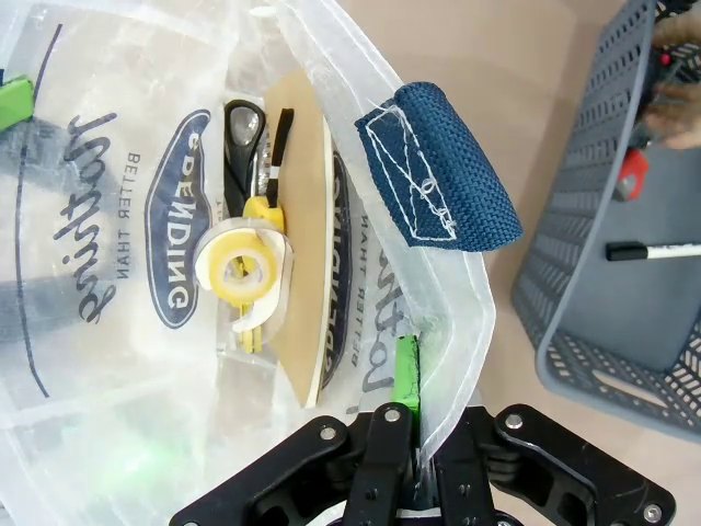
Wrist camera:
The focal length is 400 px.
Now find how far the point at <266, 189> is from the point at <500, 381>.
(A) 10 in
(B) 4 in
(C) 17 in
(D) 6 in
A
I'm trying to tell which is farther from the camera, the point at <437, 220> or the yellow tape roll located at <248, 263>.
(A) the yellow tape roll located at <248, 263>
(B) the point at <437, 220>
A
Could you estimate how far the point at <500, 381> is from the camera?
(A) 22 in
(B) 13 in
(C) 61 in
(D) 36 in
B
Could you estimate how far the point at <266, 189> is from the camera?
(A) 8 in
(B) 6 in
A
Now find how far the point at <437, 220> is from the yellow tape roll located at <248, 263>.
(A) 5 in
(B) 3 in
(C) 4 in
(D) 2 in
A
